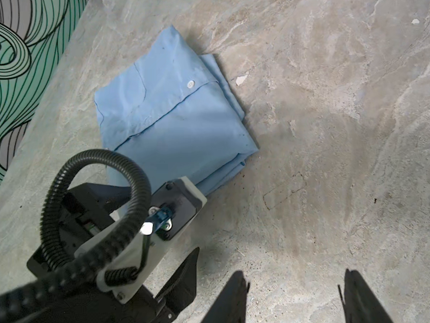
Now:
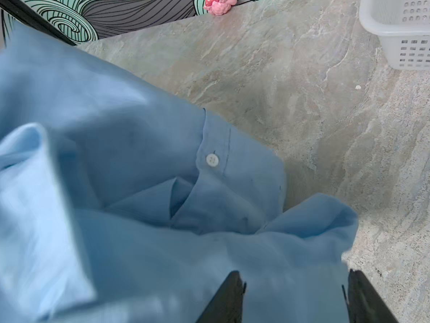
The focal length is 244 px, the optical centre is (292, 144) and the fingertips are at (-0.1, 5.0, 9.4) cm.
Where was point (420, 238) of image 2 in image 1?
out of view
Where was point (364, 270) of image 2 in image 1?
[414, 236]
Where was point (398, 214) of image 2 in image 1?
out of view
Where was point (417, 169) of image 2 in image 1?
out of view
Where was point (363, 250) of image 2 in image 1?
[416, 212]
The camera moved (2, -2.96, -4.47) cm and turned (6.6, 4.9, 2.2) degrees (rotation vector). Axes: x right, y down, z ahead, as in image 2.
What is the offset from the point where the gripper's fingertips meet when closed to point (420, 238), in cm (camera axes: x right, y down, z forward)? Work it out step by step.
Match in image 1: out of view, so can't triangulate
Estimated depth ≈ 27.0 cm
Right of the camera ≈ 14.1 cm
Down from the camera ≈ 9.7 cm
From the fingertips = (right, down, depth) - fingertips = (14.1, 9.7, 27.0) - (-0.1, 5.0, 9.4) = (14.2, 4.7, 17.6) cm
Is that point where the fingertips would close? no
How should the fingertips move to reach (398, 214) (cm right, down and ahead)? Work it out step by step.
Match in image 1: out of view, so can't triangulate
Estimated depth ≈ 28.6 cm
Right of the camera ≈ 12.3 cm
Down from the camera ≈ 7.7 cm
From the fingertips = (right, down, depth) - fingertips = (12.3, 7.7, 28.6) - (-0.1, 5.0, 9.4) = (12.4, 2.7, 19.2) cm
Is that point where the fingertips would close? no
